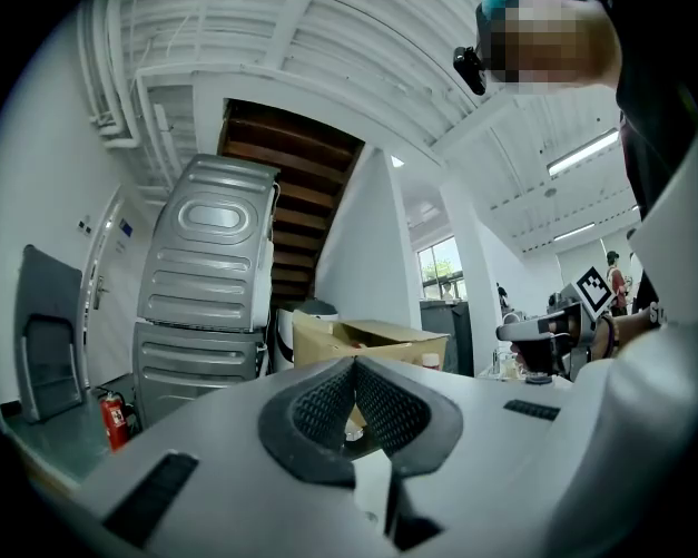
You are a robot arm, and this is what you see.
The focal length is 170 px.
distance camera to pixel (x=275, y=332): 1.38 meters
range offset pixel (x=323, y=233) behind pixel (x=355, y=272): 0.39 meters
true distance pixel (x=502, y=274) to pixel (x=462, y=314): 5.24 meters
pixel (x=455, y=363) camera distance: 1.20 meters
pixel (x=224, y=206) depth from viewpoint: 0.61 meters
